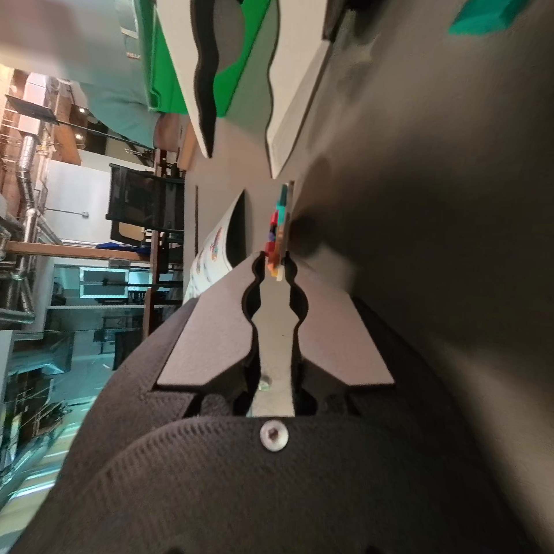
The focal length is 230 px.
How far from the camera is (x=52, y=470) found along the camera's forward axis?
4.666 metres

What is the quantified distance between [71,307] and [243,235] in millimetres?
6261

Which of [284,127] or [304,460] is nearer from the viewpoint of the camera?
[304,460]

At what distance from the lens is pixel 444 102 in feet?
0.294

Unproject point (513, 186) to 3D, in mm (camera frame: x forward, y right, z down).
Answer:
(72, 73, -28)

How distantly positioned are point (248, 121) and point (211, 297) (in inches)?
9.98

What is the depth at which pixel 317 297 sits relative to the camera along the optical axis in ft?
0.316

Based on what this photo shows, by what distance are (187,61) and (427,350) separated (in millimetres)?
171

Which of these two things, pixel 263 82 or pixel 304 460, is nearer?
pixel 304 460

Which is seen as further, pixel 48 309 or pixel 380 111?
pixel 48 309

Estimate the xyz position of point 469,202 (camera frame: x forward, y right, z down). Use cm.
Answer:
(8.1, 6.7, -2.6)

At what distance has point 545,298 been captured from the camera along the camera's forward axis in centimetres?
6.5

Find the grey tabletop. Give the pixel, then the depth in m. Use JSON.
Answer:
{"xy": [419, 209], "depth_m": 0.096}

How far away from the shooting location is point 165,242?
207.1cm

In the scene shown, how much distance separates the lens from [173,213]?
6.513 feet

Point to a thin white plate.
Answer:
(287, 238)

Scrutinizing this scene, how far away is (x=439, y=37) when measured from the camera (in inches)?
3.63

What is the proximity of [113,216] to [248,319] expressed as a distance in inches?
80.68

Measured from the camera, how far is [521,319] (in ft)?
0.226
